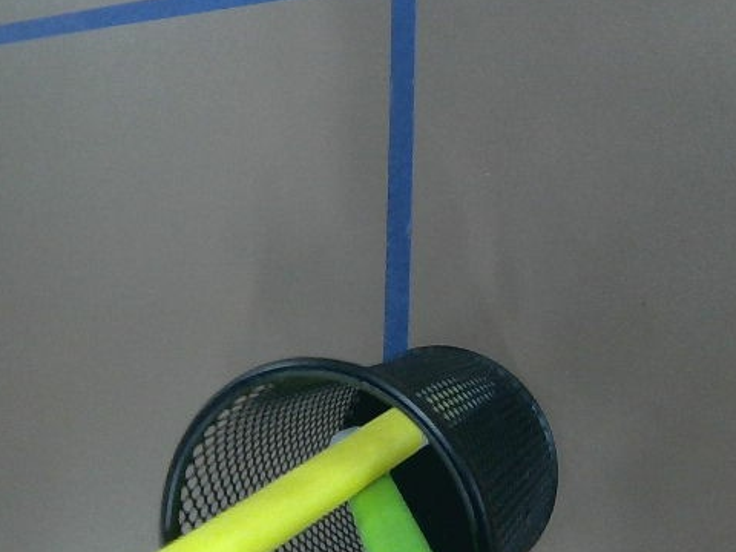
How far is the point at <684, 235> from where the picture was taken, in cm?
approx. 22.5 cm

Work out how far the point at <627, 209> is from the camera's viewpoint. Report lengths in cm.
approx. 23.3 cm

Depth check: is the point at <89, 244> in front of the point at <560, 321> from the camera's point of view?
no

The point at <543, 74> — depth, in cm?
approx. 24.6 cm

Based on this photo, what's the distance between the point at <684, 235> and the point at <569, 5>, in cm?
approx. 9.0 cm

